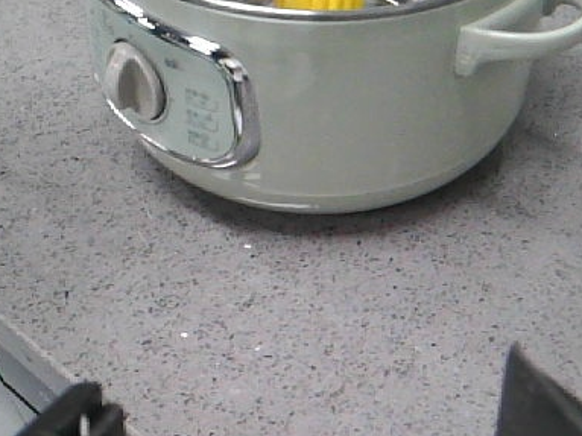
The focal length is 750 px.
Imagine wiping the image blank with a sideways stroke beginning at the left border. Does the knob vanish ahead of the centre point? yes
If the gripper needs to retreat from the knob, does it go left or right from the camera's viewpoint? right
